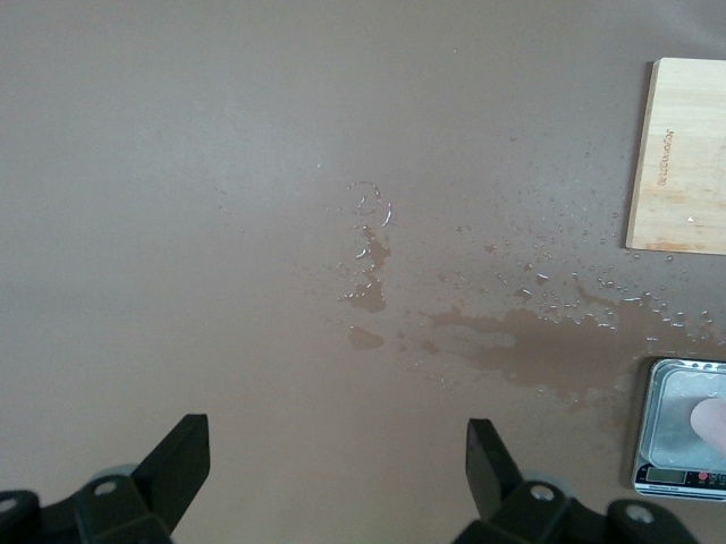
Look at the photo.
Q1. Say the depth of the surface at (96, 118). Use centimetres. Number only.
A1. 58.4

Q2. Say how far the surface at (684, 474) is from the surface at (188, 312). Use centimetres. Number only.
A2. 73.3

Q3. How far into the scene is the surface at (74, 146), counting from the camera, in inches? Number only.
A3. 23.2

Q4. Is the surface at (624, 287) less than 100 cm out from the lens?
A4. Yes.

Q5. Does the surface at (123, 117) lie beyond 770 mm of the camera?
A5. No.

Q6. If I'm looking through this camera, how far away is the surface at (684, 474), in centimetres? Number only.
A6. 61.0

